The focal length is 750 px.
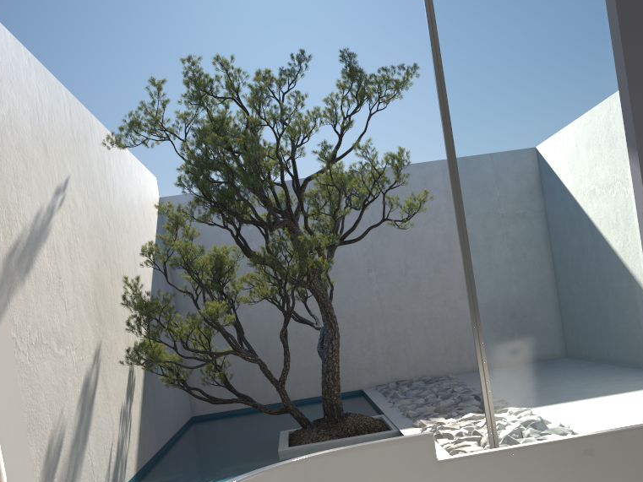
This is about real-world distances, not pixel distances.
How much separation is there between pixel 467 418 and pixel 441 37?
3.29 meters

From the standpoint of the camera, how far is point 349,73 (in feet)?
20.4

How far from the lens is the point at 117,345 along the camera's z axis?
6.00 metres

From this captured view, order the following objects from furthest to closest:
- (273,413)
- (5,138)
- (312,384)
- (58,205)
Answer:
(312,384)
(273,413)
(58,205)
(5,138)

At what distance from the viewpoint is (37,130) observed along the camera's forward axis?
491cm

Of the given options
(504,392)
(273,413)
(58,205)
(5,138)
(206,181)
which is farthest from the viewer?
(273,413)

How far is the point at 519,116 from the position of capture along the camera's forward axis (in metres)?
3.70

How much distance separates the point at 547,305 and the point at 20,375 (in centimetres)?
269

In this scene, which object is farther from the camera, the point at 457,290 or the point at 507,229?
the point at 457,290

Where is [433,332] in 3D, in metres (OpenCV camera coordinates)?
(1.42, 1.16, 9.43)

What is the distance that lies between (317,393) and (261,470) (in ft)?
25.2

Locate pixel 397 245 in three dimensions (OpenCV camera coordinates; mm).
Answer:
(971, 56, 9529)

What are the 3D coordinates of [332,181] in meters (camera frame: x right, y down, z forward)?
(0.08, -0.42, 5.48)

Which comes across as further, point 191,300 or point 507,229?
point 191,300

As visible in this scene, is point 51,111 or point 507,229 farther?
point 51,111

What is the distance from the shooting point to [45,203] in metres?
4.80

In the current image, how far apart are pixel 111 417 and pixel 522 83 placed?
3.71 m

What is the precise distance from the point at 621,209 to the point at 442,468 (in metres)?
2.28

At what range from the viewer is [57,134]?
5347mm

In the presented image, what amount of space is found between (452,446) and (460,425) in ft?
2.31

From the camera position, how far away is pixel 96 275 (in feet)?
18.9

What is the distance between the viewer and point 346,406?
831 cm

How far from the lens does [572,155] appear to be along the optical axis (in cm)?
369
